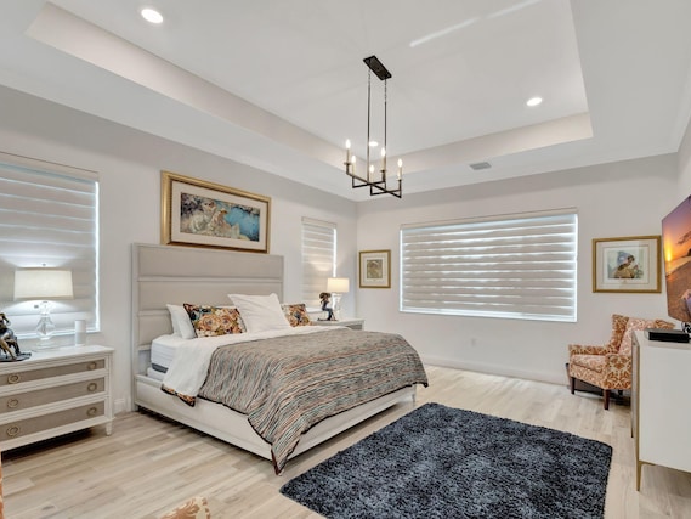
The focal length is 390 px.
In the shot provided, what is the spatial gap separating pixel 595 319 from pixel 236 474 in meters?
4.18

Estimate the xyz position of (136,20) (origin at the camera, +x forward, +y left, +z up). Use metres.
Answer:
(2.62, 1.40, 1.60)

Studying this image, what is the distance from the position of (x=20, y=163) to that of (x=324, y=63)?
8.20 feet

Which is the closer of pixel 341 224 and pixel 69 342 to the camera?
pixel 69 342

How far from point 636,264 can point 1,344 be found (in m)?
5.80

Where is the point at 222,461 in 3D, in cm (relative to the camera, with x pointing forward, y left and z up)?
(270, 85, -140)

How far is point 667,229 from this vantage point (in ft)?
9.96

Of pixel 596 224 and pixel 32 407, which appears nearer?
pixel 32 407

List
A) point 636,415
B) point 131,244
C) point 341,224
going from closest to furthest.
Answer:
point 636,415
point 131,244
point 341,224

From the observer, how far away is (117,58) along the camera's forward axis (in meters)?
2.81

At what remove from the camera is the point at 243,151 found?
4.50m

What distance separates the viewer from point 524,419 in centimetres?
351

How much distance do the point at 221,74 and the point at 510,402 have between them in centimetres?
416

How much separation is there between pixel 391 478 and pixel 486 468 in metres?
0.67

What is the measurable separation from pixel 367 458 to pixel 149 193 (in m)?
3.13

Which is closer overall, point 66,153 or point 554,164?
point 66,153

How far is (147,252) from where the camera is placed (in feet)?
12.3

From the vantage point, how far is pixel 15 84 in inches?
118

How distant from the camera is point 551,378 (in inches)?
186

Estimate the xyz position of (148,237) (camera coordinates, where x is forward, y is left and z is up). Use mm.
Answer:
(3837, 1934, 215)

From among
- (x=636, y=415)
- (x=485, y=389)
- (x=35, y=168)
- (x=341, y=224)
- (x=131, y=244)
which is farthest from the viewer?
(x=341, y=224)

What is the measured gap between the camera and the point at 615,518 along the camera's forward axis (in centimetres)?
208

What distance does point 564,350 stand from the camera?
4.70 meters
